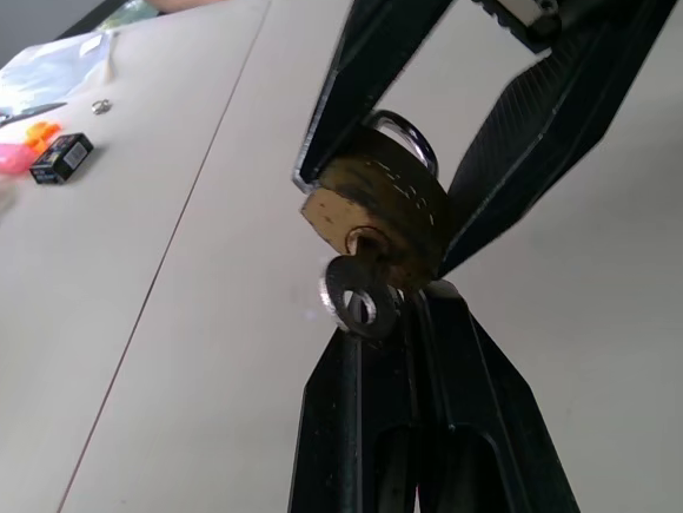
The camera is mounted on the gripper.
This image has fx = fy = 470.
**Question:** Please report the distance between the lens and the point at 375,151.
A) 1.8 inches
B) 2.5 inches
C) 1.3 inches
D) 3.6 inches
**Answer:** D

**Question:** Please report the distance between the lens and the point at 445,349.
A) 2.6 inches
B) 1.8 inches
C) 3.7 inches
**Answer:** A

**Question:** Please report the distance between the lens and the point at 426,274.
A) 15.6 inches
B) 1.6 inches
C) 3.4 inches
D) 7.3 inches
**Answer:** C

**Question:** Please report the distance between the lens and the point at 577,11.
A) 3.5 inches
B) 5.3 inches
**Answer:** A

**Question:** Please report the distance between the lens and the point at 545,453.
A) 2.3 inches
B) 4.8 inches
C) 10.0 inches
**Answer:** A

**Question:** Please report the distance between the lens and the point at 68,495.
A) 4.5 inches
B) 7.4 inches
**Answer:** B

